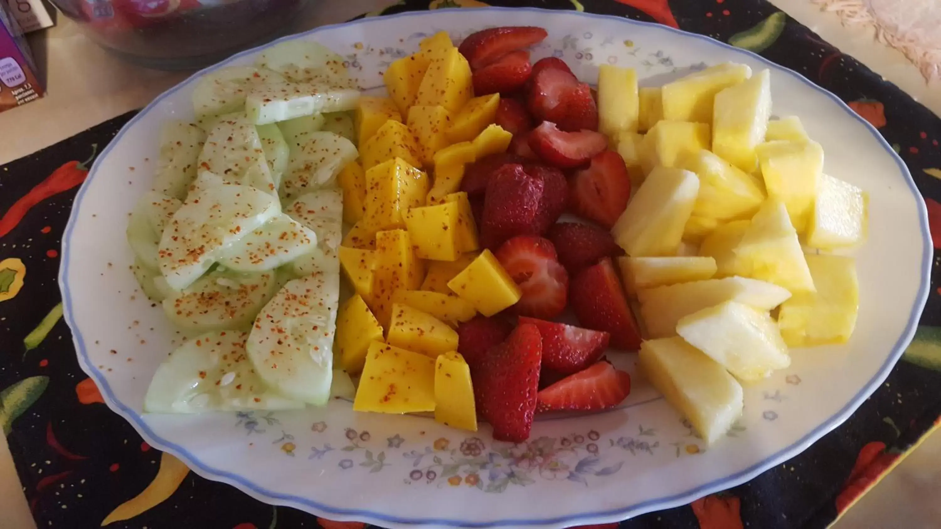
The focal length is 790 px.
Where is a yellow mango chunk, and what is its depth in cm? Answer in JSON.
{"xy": [437, 305], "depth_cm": 31.0}
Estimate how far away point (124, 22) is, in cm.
39.6
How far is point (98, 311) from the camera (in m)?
0.311
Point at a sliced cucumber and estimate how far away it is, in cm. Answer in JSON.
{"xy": [212, 379], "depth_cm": 28.9}
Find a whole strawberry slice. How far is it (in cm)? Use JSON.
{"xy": [510, 384], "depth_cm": 27.7}
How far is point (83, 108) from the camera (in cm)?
42.0
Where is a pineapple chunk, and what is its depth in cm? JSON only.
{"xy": [701, 298], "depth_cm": 29.5}
